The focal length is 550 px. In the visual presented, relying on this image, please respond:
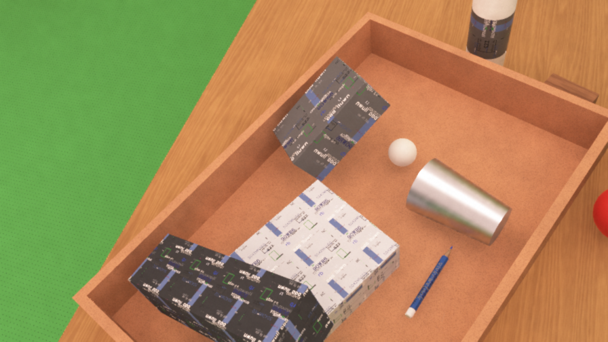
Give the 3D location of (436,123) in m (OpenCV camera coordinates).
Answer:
(0.199, -0.072, 0.825)

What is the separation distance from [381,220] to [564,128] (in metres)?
0.288

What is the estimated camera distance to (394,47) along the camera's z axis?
34.67 inches

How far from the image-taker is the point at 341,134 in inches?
28.71

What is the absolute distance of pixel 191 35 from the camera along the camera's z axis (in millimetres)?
2282

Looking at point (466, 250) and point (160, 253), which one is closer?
point (160, 253)

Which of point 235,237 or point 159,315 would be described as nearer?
point 159,315

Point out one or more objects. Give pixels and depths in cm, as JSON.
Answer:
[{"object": "box", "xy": [324, 251], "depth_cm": 66.3}, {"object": "ball", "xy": [402, 152], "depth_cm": 75.9}]

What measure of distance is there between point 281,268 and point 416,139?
296mm

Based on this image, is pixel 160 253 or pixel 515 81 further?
pixel 515 81

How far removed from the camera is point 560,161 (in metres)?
0.758

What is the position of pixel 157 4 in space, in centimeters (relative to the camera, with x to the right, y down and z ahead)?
(-65.1, -73.8, 243.7)

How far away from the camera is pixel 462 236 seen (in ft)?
2.340

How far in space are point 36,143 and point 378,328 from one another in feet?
5.845

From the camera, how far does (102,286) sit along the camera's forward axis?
0.671m

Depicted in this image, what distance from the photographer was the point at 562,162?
0.756m

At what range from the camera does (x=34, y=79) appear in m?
2.256

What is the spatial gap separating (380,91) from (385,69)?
5.0cm
